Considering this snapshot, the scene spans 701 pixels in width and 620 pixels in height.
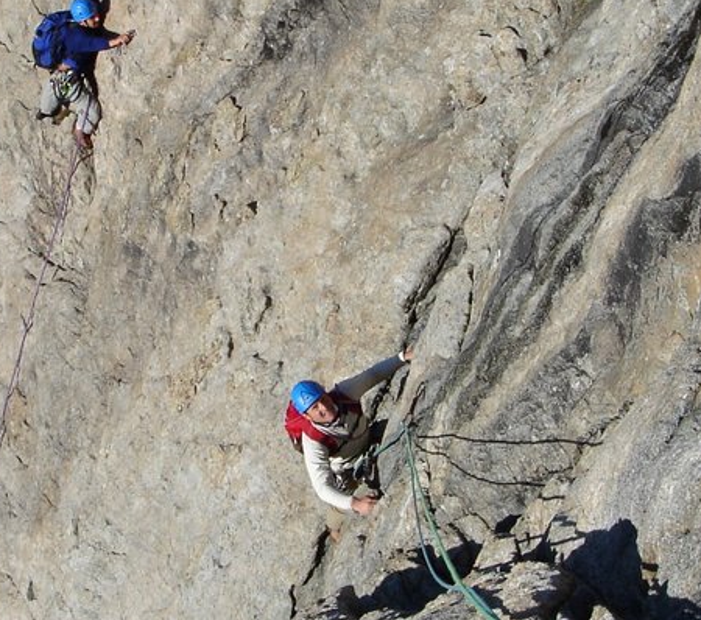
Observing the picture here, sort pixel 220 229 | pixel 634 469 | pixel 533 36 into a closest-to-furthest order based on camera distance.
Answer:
pixel 634 469
pixel 533 36
pixel 220 229

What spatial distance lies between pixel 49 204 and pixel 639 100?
6824 millimetres

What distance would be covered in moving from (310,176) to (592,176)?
10.0 ft

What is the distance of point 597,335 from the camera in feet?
29.0

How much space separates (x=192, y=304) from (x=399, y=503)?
10.1 ft

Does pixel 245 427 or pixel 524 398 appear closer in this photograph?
pixel 524 398

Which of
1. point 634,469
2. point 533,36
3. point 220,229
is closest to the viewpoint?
point 634,469

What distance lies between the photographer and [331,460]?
10.6 meters

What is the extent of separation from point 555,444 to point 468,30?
10.9ft

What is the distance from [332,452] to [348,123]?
8.74 feet

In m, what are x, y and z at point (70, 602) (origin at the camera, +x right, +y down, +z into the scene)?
(-2.70, 2.82, 13.37)

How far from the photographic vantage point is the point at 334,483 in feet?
35.0

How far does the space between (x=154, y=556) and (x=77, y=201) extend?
11.7 feet

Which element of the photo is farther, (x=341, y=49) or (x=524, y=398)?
(x=341, y=49)

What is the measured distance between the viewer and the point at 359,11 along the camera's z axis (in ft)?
36.7

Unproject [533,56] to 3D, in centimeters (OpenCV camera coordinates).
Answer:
(135, -187, 1028)

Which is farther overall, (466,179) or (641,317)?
(466,179)

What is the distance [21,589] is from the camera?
1392cm

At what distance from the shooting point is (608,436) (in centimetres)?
864

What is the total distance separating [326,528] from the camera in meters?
11.2

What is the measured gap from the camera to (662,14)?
8.96 metres

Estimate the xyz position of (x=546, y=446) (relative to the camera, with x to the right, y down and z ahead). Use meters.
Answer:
(1.27, 0.89, 9.18)

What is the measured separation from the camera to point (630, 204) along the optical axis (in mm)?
8613
